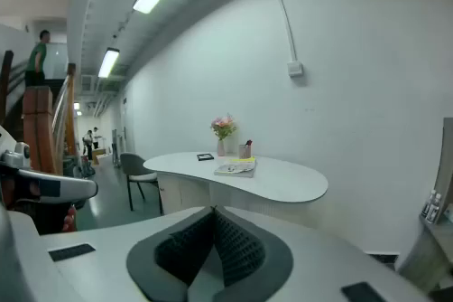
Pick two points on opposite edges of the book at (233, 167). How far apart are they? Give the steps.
Physical size ≈ 19.5 cm
Edges: (219, 167), (255, 167)
Size in pixels = 255 − 219 = 36 px
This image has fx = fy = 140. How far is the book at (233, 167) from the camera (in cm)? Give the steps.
Depth = focal length × physical size ÷ size in pixels = 140 × 19.5 ÷ 36 = 75.8 cm
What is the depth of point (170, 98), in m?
1.715
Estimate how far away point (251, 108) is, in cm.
101.5
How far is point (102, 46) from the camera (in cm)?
185.3
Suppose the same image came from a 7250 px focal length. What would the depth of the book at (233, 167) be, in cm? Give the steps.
Depth = focal length × physical size ÷ size in pixels = 7250 × 19.5 ÷ 36 = 3927.1 cm
